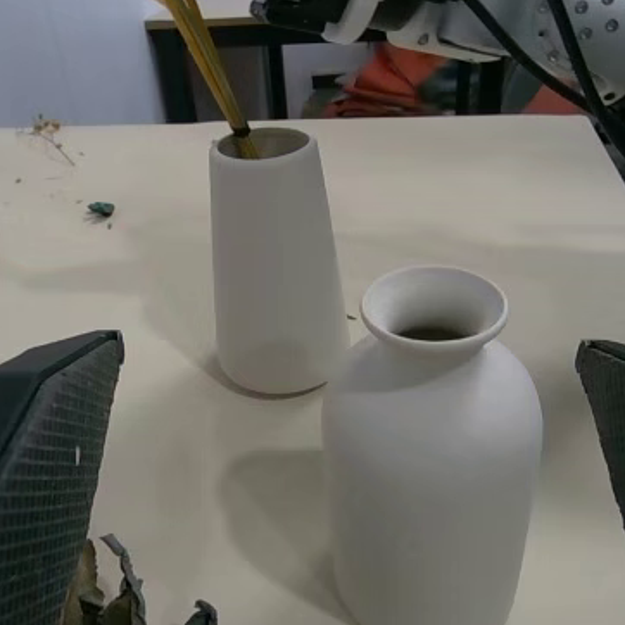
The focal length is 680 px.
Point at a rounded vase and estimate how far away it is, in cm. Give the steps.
Pixel: (434, 468)
Opposite edges: (326, 468), (538, 452)
Apparent span = √((538 - 326)² + (468 - 452)²) = 213 px
Real span ≈ 7.1 cm
Depth = focal length × real span / apparent span = 680 × 7.1 / 213 = 22.7 cm
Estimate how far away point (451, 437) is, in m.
0.209
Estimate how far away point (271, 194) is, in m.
0.323
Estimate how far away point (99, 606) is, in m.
0.218
